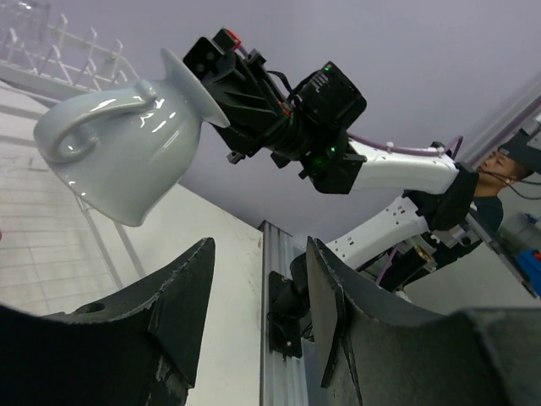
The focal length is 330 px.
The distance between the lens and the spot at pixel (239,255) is 29.4 inches.
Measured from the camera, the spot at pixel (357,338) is 2.8 inches away.
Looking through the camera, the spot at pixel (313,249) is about 5.2 inches away.
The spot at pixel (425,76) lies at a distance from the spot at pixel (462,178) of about 12.9 inches.
